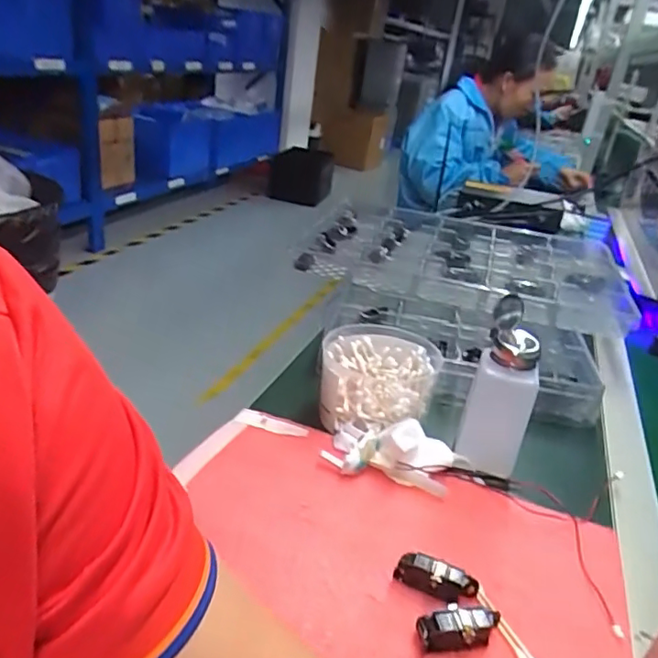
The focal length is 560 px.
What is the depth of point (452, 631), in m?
0.340
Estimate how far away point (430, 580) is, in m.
0.379
